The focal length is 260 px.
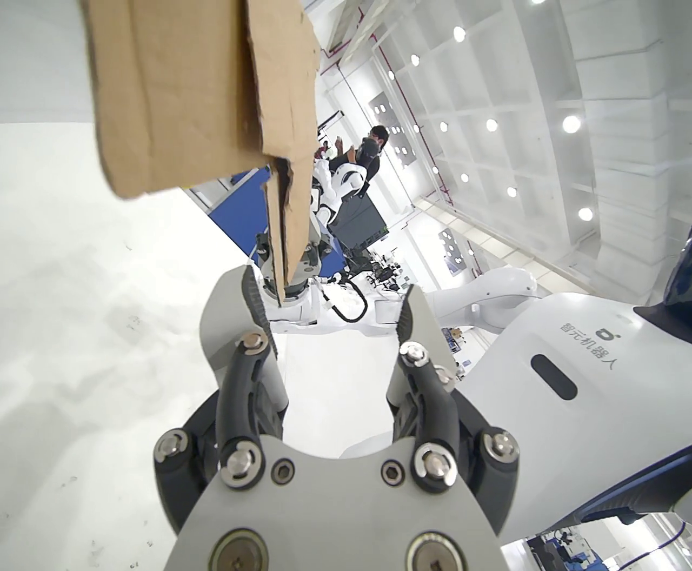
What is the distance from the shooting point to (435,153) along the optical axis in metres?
6.618

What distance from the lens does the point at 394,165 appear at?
266.76 inches

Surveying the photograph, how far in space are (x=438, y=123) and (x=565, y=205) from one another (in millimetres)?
3377

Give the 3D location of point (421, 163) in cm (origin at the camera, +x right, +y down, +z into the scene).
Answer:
(227.7, -343.5, 681.8)

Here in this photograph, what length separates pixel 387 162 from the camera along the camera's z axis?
668.9 centimetres

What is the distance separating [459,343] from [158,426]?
6366mm

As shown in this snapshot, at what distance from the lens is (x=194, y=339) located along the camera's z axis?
1.333 feet

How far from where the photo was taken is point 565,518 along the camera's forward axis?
0.286 metres

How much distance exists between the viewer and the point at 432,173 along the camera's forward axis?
684.4cm

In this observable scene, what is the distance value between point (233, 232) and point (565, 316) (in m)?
1.226

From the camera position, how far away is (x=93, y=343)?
0.279 meters

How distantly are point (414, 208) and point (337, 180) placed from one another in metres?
5.181

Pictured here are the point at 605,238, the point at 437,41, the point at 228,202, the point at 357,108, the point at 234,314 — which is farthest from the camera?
the point at 357,108

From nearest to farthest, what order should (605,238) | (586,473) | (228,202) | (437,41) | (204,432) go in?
(204,432), (586,473), (228,202), (605,238), (437,41)

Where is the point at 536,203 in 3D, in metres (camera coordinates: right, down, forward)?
(4.060, -1.800, 5.069)

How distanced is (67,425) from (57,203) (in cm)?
29.9

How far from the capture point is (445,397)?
0.075 metres

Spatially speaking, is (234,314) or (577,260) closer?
(234,314)

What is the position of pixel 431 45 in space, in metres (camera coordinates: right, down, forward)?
(1.908, -5.000, 4.915)

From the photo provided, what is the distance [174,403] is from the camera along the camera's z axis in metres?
0.322

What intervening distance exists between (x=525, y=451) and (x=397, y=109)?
786.7 centimetres

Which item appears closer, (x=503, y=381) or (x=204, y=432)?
(x=204, y=432)
